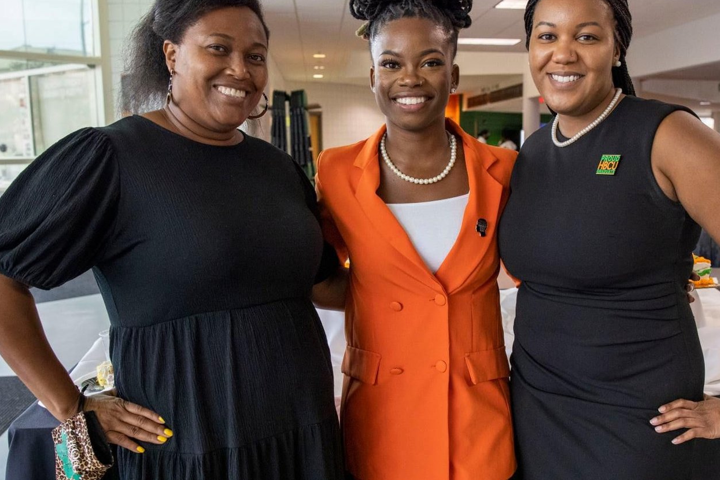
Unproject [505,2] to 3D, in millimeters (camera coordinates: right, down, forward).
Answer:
(1941, -3132, 9497)

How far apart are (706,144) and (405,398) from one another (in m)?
0.79

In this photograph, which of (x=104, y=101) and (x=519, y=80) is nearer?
(x=104, y=101)

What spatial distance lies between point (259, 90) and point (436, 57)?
1.24 feet

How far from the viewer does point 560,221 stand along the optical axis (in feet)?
4.67

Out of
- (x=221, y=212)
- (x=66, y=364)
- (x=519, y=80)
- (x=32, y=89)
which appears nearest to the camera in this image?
(x=221, y=212)

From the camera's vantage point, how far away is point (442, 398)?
148 centimetres

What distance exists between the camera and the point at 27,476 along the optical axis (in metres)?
1.83

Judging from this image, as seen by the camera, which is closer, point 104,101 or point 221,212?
point 221,212

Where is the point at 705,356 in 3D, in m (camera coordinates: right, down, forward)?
(1.03, 0.35, 2.03)

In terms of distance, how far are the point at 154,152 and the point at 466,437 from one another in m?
0.85

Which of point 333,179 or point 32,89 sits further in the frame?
point 32,89

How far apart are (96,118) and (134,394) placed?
10.3 m

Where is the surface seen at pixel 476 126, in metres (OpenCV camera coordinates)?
(4.26, -4.10, 25.86)

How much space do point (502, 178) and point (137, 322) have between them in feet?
2.75

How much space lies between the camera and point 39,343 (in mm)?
1392

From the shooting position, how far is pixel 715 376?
194 cm

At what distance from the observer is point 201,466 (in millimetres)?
1327

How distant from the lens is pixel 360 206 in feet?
5.12

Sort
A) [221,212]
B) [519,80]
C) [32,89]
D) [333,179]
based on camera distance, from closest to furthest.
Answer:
[221,212]
[333,179]
[32,89]
[519,80]

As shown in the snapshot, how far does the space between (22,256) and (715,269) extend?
4152mm

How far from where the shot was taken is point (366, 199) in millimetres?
1548

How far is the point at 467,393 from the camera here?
4.94 ft
